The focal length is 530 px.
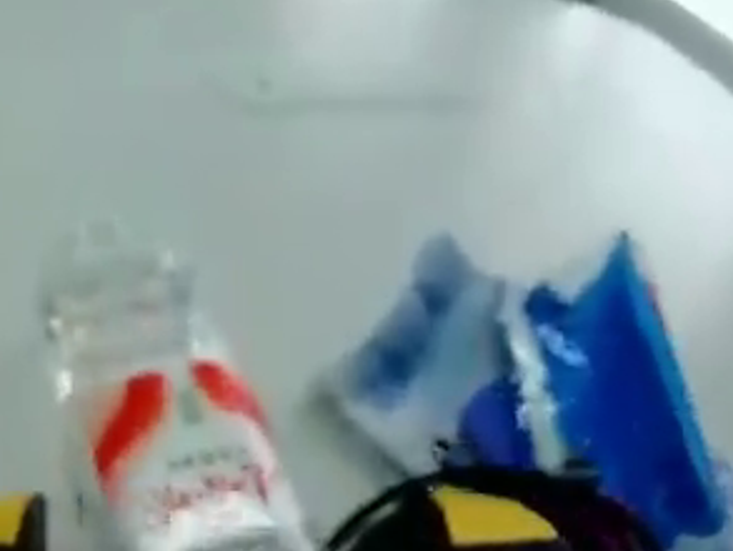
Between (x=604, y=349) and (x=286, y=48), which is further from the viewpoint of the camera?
(x=286, y=48)

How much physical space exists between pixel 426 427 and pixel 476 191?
191 millimetres

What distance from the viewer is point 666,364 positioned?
0.606 ft

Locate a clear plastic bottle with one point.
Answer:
(173, 487)

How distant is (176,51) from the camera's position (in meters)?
0.370

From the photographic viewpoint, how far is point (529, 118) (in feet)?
1.538

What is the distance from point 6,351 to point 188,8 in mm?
410

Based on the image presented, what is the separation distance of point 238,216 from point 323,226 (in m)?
0.043

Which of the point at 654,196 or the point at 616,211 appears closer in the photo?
the point at 616,211

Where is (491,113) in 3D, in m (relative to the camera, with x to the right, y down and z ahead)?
(0.115, -0.138, 0.446)

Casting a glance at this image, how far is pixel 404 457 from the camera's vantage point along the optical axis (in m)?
0.176

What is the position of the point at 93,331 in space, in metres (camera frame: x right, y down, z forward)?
(-0.069, 0.015, 0.123)

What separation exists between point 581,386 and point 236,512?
148mm

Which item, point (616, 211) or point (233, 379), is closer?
point (233, 379)

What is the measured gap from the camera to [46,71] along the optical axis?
1.003ft

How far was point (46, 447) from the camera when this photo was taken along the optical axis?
0.473ft

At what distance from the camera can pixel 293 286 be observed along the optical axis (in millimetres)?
231

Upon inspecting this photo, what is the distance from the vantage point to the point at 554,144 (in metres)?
0.446
